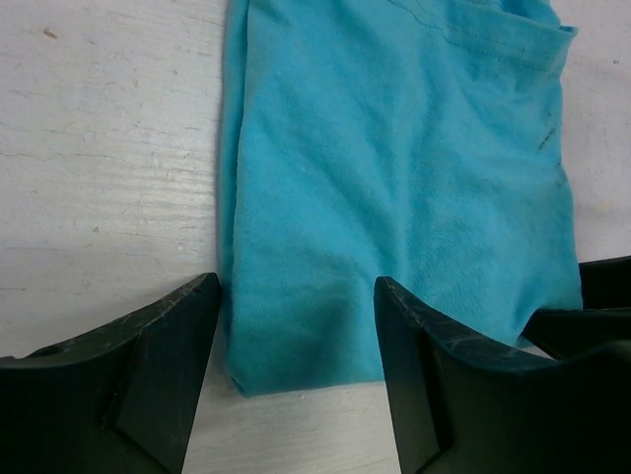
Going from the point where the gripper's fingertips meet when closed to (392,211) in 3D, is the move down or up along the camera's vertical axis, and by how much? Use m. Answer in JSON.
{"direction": "up", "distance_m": 0.029}

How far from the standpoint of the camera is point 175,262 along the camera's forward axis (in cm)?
14.7

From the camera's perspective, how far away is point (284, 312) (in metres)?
0.146

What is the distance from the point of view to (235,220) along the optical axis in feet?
0.460

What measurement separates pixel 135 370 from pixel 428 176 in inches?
5.63

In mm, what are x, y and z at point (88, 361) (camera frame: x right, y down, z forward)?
(-39, 21, 67)

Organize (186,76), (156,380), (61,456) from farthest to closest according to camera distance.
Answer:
(186,76) > (156,380) > (61,456)

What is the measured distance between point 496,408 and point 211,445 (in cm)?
13.1

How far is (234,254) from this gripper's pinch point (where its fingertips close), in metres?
0.026

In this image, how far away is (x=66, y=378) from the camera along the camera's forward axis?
0.060m

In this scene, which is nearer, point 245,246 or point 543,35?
point 245,246

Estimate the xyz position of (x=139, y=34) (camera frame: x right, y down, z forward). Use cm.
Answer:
(-6.2, -7.6, 14.2)

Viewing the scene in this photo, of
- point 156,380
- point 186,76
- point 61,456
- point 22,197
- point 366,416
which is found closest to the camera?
point 61,456

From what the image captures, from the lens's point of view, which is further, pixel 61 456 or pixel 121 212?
pixel 121 212

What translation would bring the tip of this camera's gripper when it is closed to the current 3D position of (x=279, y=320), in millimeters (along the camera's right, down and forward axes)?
(-5, 13, -5)

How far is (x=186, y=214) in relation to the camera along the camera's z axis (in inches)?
5.87

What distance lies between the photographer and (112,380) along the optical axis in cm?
7.4

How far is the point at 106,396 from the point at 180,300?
0.144ft

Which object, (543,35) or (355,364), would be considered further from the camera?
(543,35)

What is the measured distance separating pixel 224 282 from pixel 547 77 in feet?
0.649

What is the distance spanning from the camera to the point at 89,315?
13.4 centimetres

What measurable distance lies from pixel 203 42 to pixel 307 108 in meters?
0.049

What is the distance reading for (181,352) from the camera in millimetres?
112

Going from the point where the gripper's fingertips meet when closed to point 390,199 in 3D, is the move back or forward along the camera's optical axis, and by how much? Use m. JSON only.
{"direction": "forward", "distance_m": 0.020}

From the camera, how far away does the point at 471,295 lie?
18.4cm

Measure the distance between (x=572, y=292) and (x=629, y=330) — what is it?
4.2 centimetres

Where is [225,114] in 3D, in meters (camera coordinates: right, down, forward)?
(-0.033, -0.050, 0.152)
